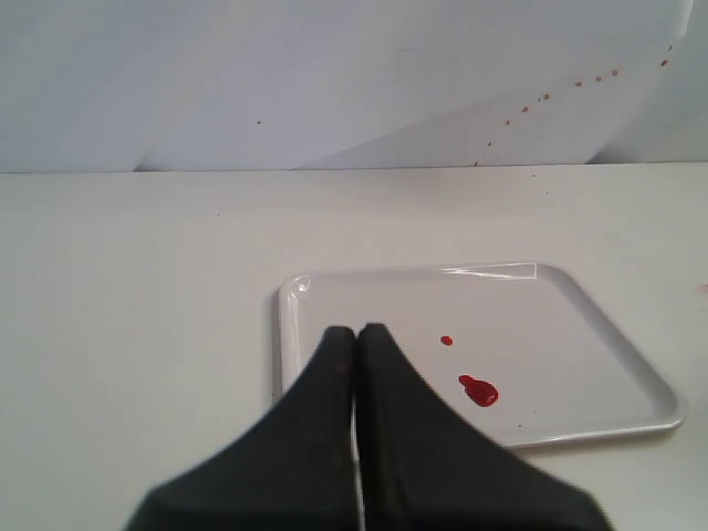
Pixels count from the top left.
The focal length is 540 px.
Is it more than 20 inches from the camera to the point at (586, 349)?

no

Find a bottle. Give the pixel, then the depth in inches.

no bottle in view

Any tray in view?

yes

